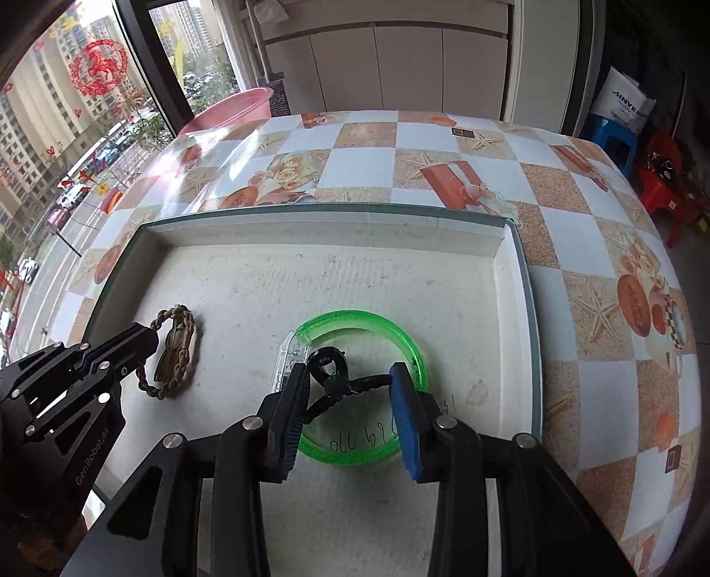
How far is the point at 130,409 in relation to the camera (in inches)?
5.46

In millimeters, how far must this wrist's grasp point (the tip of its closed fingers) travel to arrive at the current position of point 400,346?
30

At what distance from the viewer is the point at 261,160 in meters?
0.258

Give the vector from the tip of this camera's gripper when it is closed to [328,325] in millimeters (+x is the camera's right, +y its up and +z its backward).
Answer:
(-11, 25, -13)

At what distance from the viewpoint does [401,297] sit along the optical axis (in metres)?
0.153

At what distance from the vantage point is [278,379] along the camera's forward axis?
135mm

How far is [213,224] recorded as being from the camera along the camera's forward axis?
0.585 feet

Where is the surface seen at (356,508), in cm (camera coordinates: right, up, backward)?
(0.4, -9.6, -10.1)

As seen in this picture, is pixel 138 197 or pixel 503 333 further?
pixel 138 197

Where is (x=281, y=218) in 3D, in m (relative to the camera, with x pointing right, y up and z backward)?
(-0.042, 0.054, -0.166)

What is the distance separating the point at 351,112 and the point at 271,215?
24.5 centimetres

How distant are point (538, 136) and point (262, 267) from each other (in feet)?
1.174

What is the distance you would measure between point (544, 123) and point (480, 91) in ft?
1.069

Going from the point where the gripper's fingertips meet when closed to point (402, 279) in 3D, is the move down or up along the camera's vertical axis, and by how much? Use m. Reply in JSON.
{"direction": "up", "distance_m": 0.050}

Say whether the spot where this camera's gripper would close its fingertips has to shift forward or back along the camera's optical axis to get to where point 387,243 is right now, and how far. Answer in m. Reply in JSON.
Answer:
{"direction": "forward", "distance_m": 0.038}

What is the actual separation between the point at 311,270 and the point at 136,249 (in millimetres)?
168

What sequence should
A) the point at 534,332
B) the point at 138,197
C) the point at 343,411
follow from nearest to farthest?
the point at 534,332 → the point at 343,411 → the point at 138,197

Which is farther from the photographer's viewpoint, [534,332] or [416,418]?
[534,332]

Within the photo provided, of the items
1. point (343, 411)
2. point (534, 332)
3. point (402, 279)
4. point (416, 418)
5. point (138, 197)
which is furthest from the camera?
point (138, 197)

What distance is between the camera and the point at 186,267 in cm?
19.3

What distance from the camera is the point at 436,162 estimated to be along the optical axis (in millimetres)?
215

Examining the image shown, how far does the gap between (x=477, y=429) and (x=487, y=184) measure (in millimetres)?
190

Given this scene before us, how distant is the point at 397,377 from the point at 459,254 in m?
0.096

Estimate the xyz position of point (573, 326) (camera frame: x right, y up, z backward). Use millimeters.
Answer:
(142, -15, -128)

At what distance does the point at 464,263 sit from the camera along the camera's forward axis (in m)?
0.158

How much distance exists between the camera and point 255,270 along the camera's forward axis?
0.178 m
